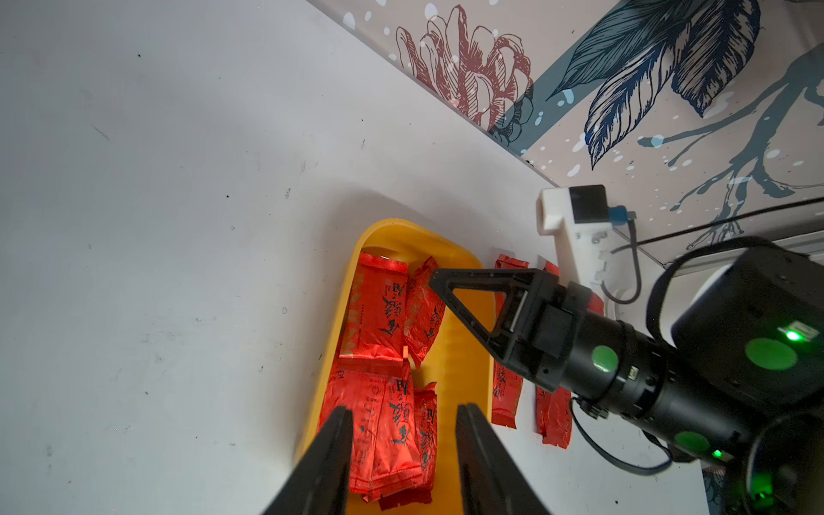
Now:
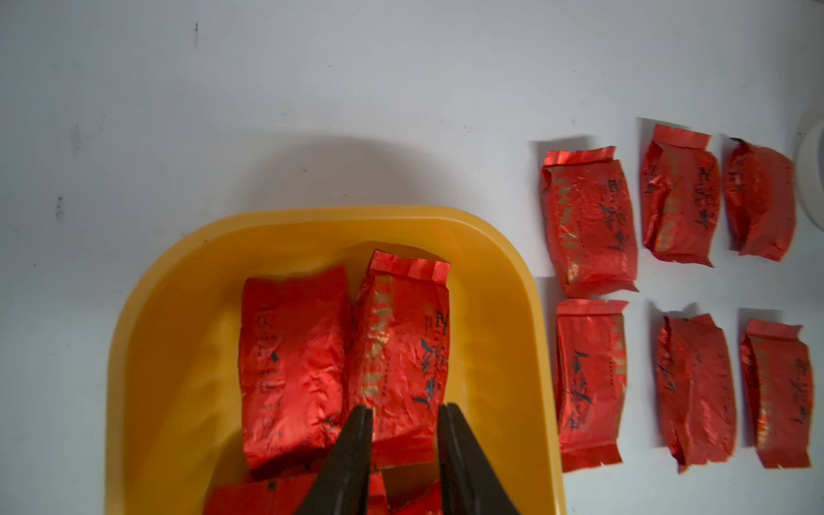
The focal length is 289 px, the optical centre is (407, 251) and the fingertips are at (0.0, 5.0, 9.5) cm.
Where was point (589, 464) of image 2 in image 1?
[500, 423]
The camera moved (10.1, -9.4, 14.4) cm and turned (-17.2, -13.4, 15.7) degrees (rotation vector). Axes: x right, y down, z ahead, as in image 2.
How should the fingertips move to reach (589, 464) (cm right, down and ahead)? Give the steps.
Same point in image 1: (500, 423)
Lens distortion: small
Corrected for the turn = (500, 423) rotated by (17.2, 13.4, -15.7) degrees = (600, 295)
Shift in y = 295 − 464 = -169 px
Pixels from centre = 295 − 251 = 44 px
Depth = (focal length × move down − pixels from centre × move ahead) ÷ shift = (289 × (-9.4) − 44 × 14.4) ÷ (-169) = (-2716.6 − 633.6) ÷ (-169) = -3350.2 ÷ (-169) = 19.8 cm
Right of the camera ≈ 12.5 cm
Down from the camera ≈ 13.7 cm
From the fingertips = (right, down, depth) − fingertips = (12.5, 13.7, 19.8) − (0.0, 5.0, 9.5) = (12.5, 8.7, 10.3) cm
Would the fingertips close on that exact spot? no
